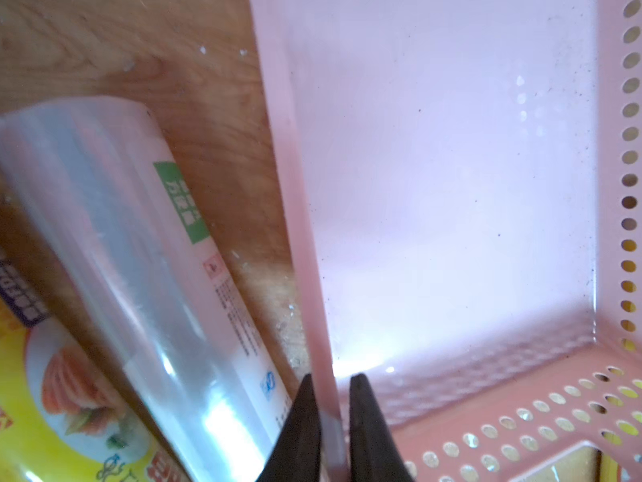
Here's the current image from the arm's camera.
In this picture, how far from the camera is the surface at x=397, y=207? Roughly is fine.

Looks like 6 inches.

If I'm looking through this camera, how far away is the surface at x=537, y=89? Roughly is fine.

Looks like 6 inches.

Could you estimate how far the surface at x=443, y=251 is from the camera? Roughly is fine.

Close to 6 inches.

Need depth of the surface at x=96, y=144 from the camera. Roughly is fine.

4 inches from the camera.

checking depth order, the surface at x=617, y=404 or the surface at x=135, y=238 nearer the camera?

The surface at x=135, y=238 is closer to the camera.

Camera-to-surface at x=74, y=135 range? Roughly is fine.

3 inches or so.

